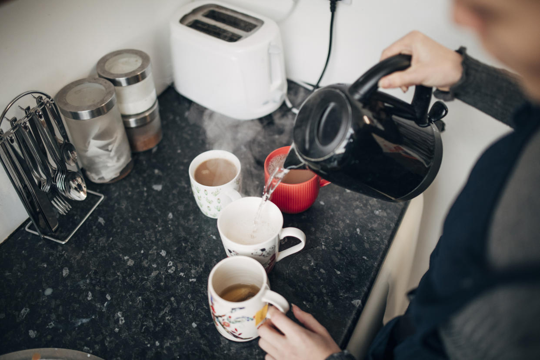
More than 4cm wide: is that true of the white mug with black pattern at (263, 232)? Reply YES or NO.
YES
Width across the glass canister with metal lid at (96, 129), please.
8.4cm
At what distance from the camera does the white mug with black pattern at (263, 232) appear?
69.5cm
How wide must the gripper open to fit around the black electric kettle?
16.1cm
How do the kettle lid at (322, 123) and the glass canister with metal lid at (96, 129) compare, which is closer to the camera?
the kettle lid
